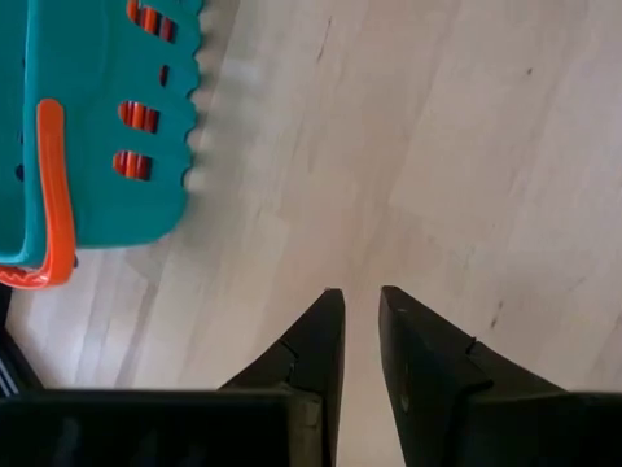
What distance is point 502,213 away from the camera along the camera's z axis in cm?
16.0

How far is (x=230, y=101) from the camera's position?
255mm

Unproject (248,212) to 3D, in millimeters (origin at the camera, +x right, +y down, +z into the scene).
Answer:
(-36, -12, 241)

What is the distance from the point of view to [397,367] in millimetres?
86

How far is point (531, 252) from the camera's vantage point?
153mm

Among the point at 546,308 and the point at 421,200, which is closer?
the point at 546,308

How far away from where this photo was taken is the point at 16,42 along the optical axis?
0.972 feet

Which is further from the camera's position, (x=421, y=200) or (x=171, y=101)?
(x=171, y=101)

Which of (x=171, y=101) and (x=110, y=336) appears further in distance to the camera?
(x=110, y=336)

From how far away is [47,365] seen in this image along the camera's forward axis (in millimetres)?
390

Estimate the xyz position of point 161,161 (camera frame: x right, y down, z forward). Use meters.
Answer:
(-0.087, -0.042, 0.243)

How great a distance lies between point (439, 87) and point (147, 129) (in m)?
0.154

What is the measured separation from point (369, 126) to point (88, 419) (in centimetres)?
17.9

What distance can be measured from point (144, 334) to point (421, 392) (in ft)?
0.881

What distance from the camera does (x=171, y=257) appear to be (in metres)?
0.283

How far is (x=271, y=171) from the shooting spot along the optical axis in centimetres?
23.2

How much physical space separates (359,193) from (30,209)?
147mm

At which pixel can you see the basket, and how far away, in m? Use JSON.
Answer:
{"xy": [65, 130], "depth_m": 0.186}
